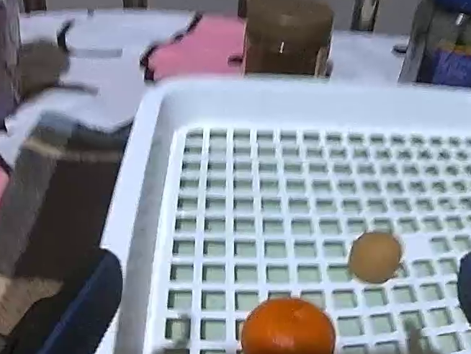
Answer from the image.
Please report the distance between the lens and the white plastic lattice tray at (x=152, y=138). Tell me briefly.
24.7 centimetres from the camera.

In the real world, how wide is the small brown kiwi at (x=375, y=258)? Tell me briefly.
My estimate is 2.6 centimetres.

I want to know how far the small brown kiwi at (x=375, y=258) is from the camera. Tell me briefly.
I'd estimate 20.1 centimetres.

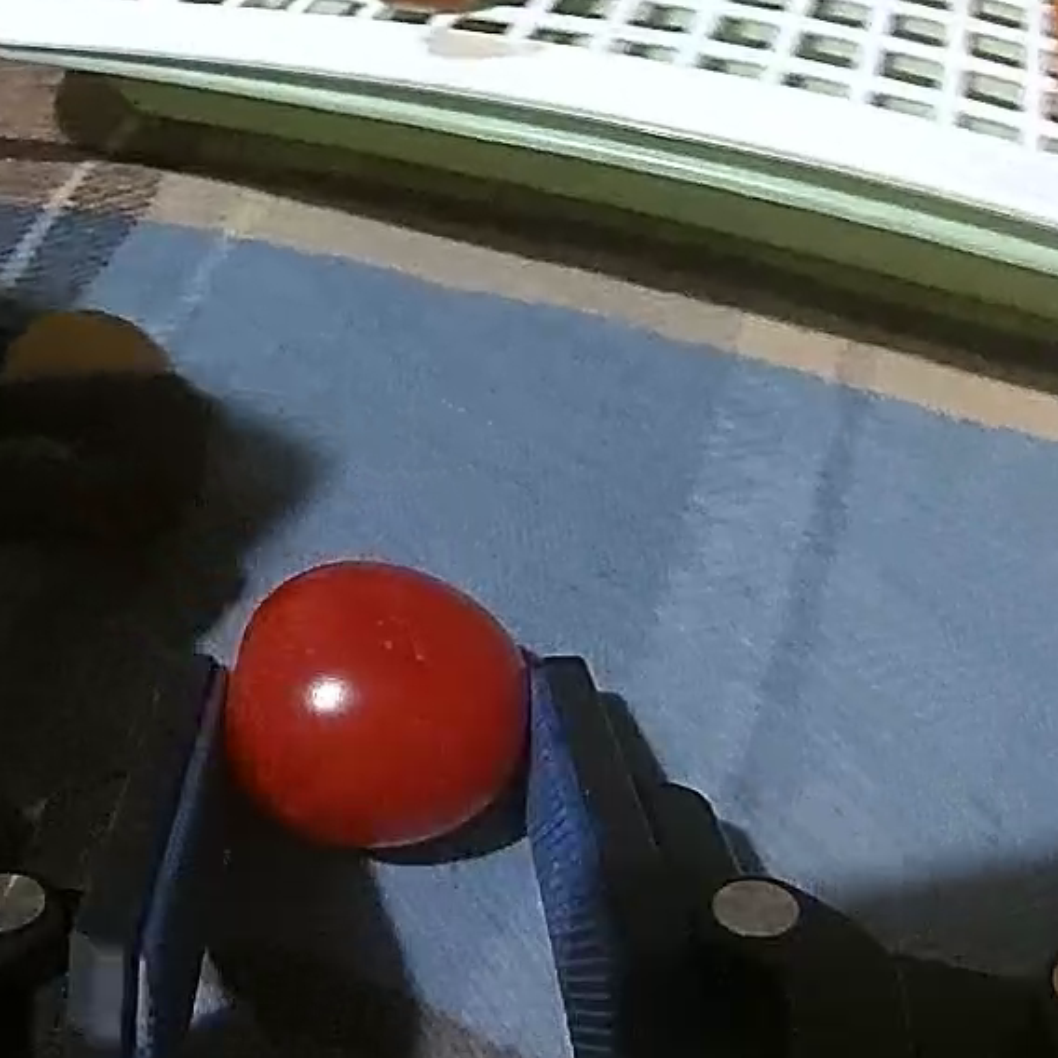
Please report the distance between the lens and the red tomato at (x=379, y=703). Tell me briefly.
10.4 centimetres from the camera.

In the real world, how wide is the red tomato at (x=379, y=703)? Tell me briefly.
My estimate is 3.0 centimetres.

